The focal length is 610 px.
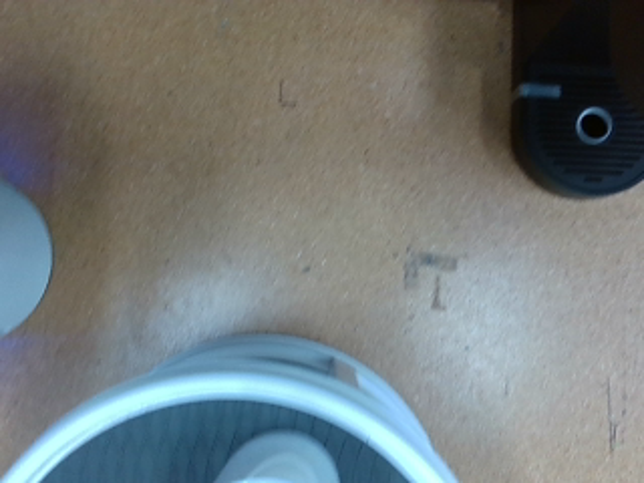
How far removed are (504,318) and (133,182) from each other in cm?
33.7

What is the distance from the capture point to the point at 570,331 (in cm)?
52.2

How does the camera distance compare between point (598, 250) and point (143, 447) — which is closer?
point (143, 447)

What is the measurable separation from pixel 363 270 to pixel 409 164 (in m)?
0.10

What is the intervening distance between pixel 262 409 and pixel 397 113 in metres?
0.30

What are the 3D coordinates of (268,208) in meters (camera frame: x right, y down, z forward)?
(-0.055, -0.028, 0.529)

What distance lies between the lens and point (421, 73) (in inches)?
21.07

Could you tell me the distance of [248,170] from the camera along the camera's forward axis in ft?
1.74

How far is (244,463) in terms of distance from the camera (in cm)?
29.3

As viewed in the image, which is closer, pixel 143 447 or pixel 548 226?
pixel 143 447

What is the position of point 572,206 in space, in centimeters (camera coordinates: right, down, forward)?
(20.5, -3.0, 52.8)

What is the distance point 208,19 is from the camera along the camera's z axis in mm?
539

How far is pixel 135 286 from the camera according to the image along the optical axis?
1.725 feet

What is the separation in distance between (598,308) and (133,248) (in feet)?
1.30

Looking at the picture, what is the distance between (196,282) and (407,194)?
0.20 meters

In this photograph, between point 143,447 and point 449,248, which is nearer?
point 143,447

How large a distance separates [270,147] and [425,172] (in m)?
0.14

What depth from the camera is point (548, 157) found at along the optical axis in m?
0.50

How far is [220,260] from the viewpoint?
0.53 m

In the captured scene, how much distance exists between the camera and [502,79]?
0.53 metres

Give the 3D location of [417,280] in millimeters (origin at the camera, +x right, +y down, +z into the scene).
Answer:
(73, 34, 525)
